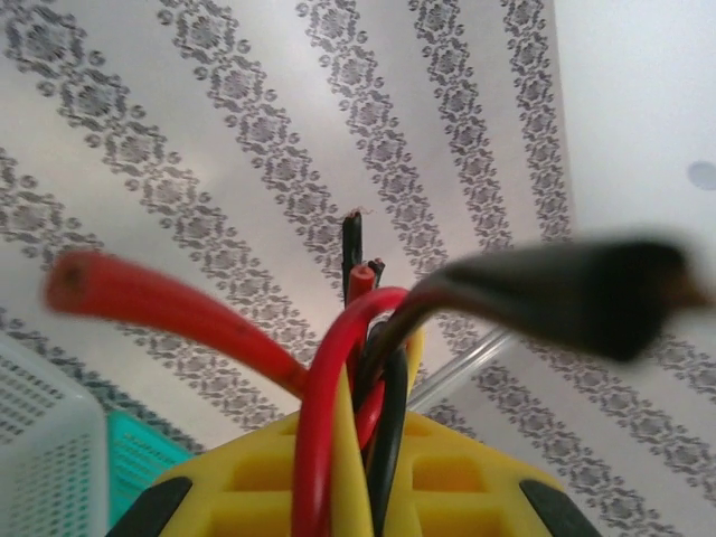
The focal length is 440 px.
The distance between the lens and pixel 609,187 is 120.7 cm.
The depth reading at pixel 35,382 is 49.8 cm.
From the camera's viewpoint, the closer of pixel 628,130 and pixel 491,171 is pixel 491,171.
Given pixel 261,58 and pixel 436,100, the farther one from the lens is pixel 436,100.
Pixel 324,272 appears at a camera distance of 68.2 cm.
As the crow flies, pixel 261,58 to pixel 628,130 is 103.5 cm.
